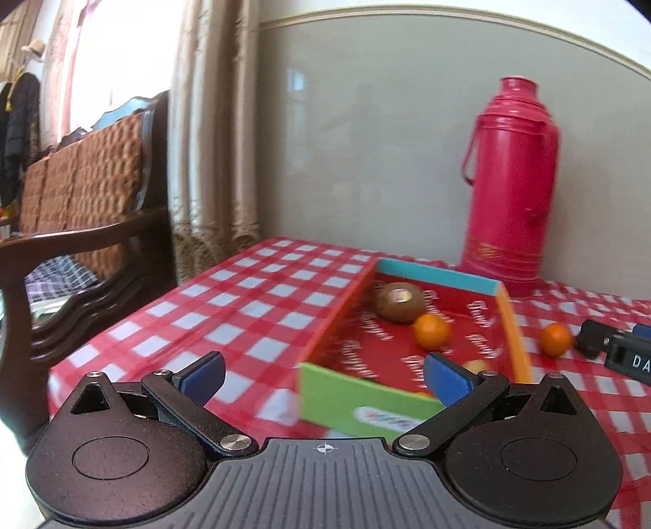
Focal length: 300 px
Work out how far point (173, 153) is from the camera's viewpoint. About 57.9 cm.
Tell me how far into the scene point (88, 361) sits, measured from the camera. The depth is 24.5 cm.
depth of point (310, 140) That's 63.0 cm.
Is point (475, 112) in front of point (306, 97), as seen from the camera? Yep.
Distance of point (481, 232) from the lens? Point (481, 232) sits about 44.3 cm away.
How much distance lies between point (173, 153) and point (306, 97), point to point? Around 32.4 cm, point to point.
